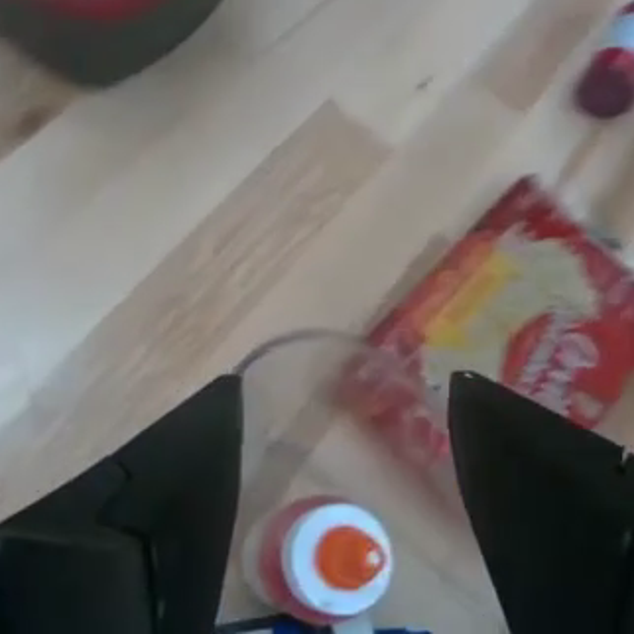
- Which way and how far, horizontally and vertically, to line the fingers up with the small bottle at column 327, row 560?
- Needs 2 mm left and 67 mm down to point at the small bottle at column 327, row 560.
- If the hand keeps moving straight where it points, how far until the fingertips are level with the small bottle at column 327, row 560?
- I'd say 33 mm.
